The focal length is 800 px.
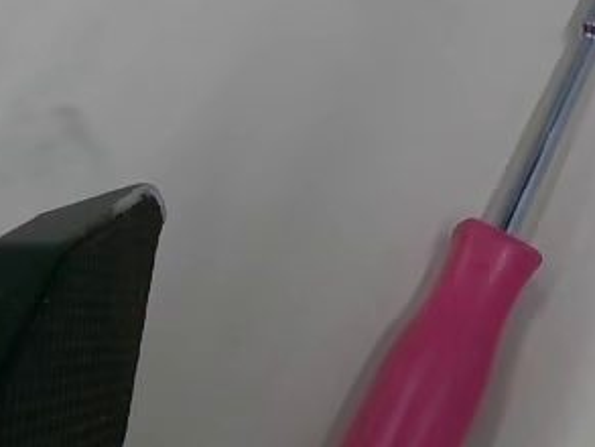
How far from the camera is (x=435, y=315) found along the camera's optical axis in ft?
0.506

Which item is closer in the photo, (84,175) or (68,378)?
(68,378)

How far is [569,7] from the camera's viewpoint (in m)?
0.184

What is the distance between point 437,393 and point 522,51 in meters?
0.084

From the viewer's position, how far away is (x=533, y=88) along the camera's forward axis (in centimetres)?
17.9

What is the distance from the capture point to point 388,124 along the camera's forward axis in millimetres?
178

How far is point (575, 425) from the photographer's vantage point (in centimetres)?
15.8

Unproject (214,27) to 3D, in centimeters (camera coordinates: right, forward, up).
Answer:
(-1.9, 18.3, 4.5)

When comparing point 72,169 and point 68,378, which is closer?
point 68,378

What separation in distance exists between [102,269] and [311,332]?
8.7 centimetres

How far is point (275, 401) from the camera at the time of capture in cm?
16.3

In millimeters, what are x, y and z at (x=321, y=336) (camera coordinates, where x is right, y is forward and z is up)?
(5, 166, -23)

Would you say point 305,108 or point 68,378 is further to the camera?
point 305,108

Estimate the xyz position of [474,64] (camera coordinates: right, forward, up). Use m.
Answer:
(0.041, 0.181, 0.037)

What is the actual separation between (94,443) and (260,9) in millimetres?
125

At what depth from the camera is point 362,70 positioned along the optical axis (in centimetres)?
18.1

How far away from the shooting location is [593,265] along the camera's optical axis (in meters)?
0.168

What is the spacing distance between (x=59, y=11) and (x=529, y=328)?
0.412 feet

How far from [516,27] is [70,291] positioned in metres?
0.140

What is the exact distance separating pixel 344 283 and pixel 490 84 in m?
0.057

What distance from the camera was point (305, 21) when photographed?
184 millimetres
